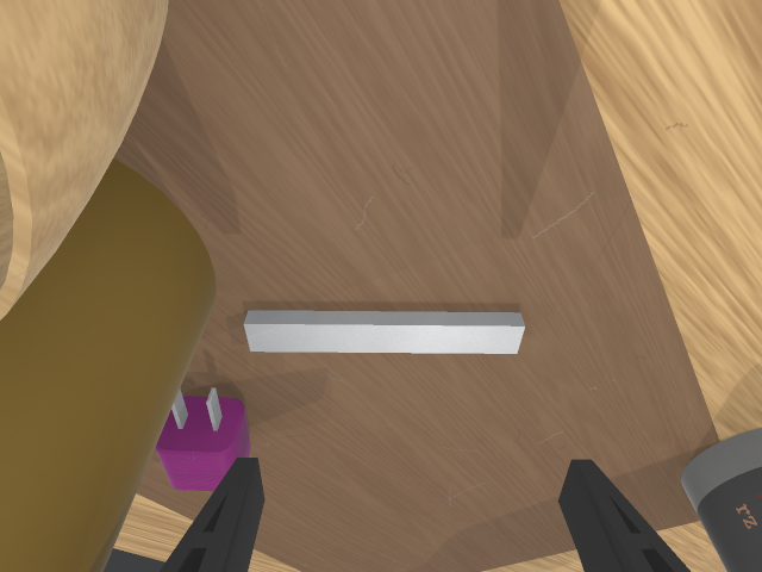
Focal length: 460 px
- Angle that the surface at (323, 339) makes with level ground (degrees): 0°
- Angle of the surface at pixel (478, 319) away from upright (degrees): 2°
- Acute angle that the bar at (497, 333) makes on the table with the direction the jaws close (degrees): 0°
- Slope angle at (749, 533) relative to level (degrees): 90°
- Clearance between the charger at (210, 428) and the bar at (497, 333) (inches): 0.9 inches
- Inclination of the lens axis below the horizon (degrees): 50°
